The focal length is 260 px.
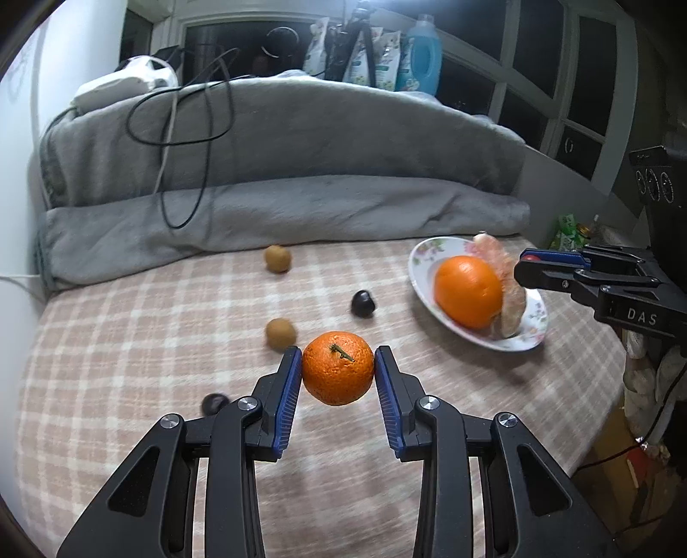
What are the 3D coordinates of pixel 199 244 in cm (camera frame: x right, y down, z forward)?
(-16.0, -4.7, 27.0)

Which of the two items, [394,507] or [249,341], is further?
[249,341]

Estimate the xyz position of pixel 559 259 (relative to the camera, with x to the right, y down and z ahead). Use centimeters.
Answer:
(16.3, -1.9, 14.4)

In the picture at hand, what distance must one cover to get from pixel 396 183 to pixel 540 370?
0.30 meters

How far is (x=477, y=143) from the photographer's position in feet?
1.15

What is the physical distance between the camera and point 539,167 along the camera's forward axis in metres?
0.43

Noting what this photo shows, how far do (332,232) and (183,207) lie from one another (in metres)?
0.18

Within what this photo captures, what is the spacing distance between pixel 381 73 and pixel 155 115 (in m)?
0.62

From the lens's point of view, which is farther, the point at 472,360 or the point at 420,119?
the point at 420,119

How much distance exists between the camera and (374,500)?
12.5 cm

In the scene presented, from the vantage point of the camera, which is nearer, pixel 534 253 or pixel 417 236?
pixel 534 253

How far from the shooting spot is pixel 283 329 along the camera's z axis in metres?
0.20

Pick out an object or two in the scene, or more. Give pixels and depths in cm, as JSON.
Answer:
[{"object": "checked cloth", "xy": [129, 343], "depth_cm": 18.1}, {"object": "folded grey blanket", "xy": [299, 214], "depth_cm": 29.5}, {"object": "small orange mandarin", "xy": [337, 374], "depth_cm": 10.9}]

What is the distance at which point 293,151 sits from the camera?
0.961 feet

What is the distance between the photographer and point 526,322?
0.24 m

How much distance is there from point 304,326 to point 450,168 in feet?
1.13

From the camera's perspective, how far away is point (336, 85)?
0.25m

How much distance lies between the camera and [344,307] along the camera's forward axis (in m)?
0.25
